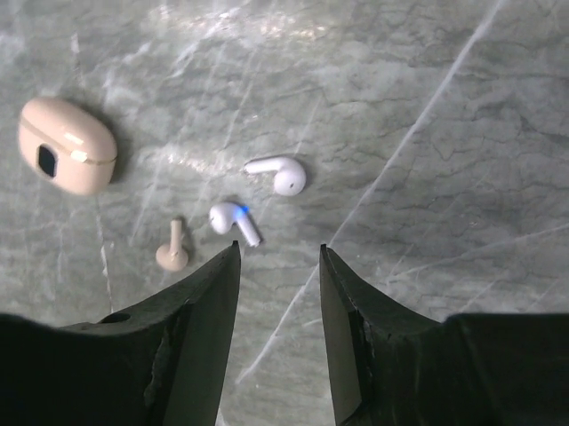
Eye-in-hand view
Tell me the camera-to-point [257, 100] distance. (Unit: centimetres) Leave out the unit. 16.7
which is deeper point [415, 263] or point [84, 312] point [84, 312]
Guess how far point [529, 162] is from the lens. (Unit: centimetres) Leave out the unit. 14.6
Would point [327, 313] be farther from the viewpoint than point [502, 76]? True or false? False.
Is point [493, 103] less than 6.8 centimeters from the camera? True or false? False.
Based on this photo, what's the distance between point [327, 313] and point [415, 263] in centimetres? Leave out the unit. 8.0
